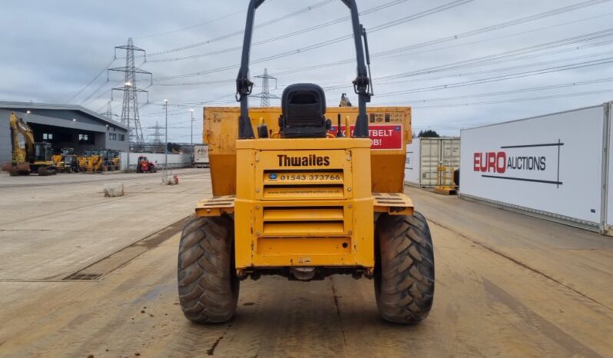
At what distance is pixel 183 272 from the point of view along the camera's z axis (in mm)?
4727

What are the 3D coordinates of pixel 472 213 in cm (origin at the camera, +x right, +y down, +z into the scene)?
(561, 115, 1595)

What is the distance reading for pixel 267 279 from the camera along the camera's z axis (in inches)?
280

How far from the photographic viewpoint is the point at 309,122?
484 centimetres

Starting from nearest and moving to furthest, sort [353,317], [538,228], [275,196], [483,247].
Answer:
[275,196], [353,317], [483,247], [538,228]

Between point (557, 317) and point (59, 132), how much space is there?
249ft

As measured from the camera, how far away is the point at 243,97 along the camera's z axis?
16.6 feet

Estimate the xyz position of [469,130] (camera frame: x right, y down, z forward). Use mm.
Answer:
(6921, -2035, 20062)

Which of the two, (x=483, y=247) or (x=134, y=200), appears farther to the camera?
(x=134, y=200)

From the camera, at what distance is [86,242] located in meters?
10.4

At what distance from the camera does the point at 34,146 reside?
43.6 m

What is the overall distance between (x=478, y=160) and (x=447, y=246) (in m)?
10.4

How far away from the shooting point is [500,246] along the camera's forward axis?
9891 mm

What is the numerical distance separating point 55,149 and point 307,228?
216ft

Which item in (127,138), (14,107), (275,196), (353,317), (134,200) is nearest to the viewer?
(275,196)

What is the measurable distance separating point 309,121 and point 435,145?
23628 millimetres

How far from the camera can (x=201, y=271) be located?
15.4 feet

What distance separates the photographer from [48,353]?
4.38 meters

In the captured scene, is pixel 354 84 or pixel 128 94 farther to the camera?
pixel 128 94

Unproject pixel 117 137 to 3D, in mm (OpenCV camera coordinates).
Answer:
(-30237, -6589, 75875)

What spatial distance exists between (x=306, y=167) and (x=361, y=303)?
230 cm

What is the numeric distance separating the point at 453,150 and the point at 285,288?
22.6m

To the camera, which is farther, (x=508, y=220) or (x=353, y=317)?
(x=508, y=220)
